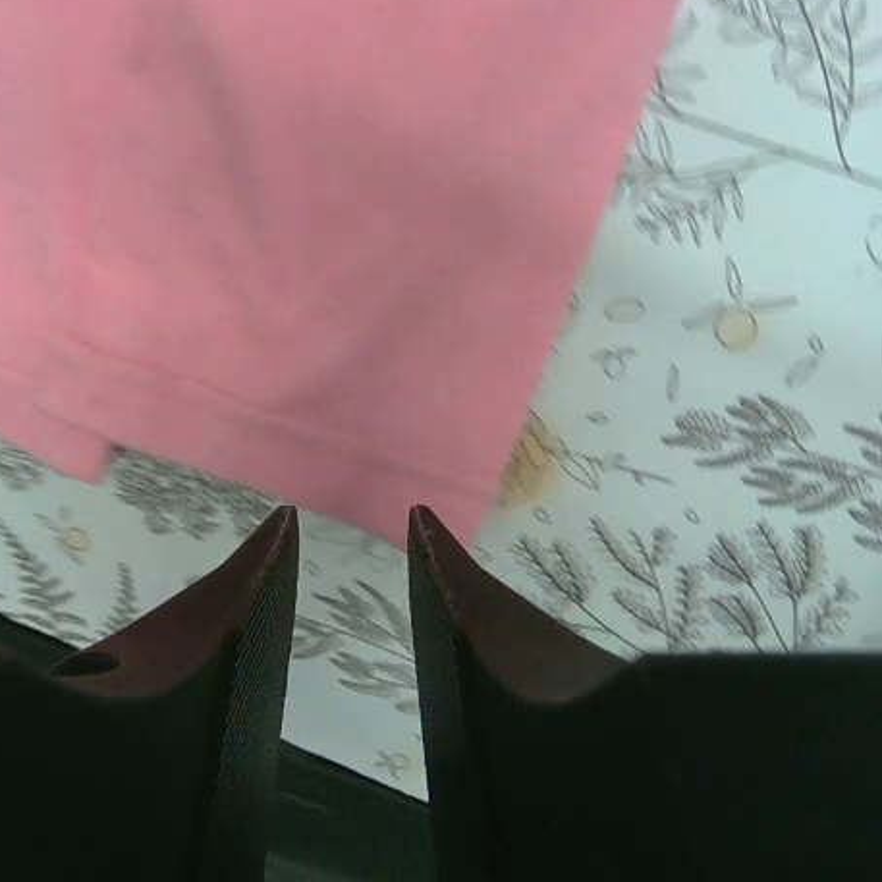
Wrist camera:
> Work out how far the pink cloth at <300, 188> is from the camera's viewpoint. Round it.
18 cm.
> Which way should the end effector shift to line up with the pink cloth at <300, 188>, left or right?
Left.
